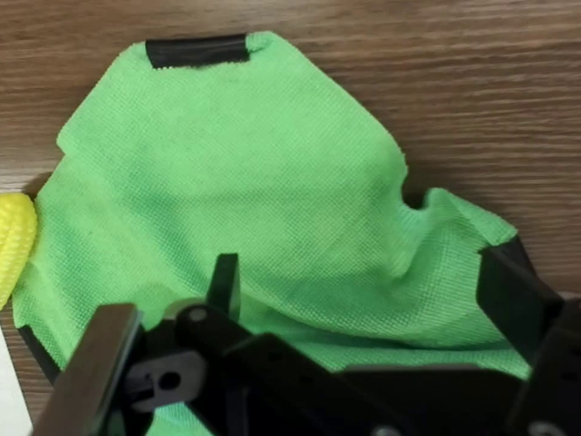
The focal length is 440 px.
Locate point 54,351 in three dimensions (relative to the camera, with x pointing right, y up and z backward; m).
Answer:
(-0.151, -0.085, -0.283)

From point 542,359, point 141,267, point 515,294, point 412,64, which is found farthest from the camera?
point 141,267

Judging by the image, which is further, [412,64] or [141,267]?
[141,267]

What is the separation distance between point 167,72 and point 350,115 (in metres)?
0.089

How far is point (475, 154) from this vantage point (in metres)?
0.209

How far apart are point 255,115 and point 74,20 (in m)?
0.098

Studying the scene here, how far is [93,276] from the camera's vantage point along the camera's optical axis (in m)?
0.256

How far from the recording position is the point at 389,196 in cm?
21.3

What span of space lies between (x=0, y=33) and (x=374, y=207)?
0.204m

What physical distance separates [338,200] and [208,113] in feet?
0.249

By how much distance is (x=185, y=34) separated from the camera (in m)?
0.211

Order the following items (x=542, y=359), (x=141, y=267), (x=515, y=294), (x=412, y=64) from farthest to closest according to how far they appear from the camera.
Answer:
(x=141, y=267) > (x=412, y=64) > (x=515, y=294) > (x=542, y=359)

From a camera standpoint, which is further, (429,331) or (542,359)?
(429,331)

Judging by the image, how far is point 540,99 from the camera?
0.198 m

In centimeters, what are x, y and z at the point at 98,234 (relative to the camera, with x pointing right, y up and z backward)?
(-10.7, -0.9, -24.7)

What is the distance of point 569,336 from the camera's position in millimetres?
92

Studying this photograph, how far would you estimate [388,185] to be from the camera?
211 millimetres

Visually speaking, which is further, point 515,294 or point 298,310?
point 298,310

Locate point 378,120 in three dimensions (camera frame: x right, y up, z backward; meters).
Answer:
(0.041, 0.046, -0.210)

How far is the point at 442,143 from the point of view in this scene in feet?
0.689

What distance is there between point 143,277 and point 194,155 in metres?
0.078

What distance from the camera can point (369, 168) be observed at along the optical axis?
0.209m

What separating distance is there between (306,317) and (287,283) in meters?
0.020
